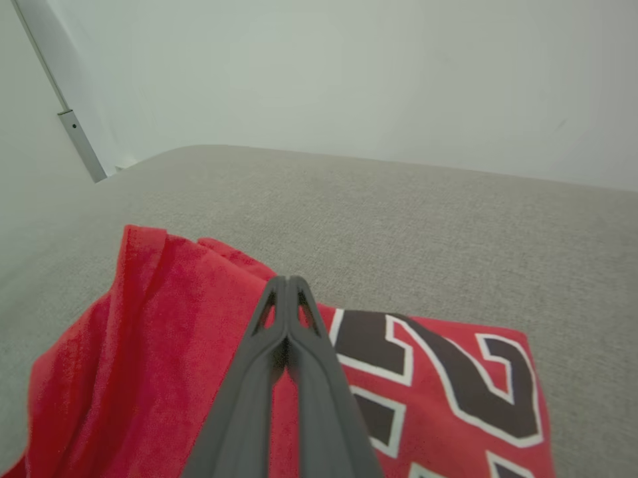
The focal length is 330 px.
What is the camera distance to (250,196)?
319mm

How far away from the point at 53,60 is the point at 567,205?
1.248 m

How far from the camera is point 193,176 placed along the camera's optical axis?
39.3 cm

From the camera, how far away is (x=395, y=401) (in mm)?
102

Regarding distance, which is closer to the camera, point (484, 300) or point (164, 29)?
point (484, 300)

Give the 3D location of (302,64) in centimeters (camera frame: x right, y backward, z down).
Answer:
(-3.1, -58.2, -31.3)

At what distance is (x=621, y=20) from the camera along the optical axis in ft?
1.193

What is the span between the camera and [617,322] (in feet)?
0.561

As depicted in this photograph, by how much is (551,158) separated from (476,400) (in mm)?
489

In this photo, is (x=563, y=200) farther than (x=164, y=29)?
No

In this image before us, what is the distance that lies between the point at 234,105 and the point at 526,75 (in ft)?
1.781

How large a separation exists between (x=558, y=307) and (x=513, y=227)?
2.79 inches

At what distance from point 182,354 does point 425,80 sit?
51.0cm

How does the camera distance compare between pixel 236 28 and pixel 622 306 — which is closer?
pixel 622 306

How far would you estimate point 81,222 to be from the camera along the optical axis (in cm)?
33.2

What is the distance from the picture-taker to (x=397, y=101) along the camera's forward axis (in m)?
0.538

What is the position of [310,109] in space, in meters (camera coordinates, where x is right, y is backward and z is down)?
(-0.018, -0.627, -0.248)

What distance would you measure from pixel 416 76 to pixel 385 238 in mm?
374

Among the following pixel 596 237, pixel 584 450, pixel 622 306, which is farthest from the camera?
pixel 596 237

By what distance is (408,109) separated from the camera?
21.13 inches

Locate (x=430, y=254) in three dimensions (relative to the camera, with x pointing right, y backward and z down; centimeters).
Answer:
(7.2, -22.0, 1.0)

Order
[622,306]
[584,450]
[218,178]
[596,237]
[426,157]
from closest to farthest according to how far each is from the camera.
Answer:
[584,450] < [622,306] < [596,237] < [218,178] < [426,157]

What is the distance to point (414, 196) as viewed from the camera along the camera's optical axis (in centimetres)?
27.9
